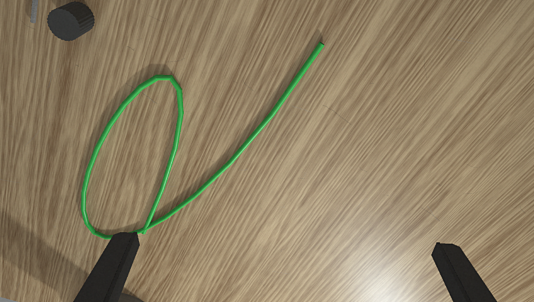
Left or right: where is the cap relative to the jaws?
Left

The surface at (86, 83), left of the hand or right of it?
Left

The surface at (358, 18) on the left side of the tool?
No

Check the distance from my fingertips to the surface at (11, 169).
Around 12.8 inches

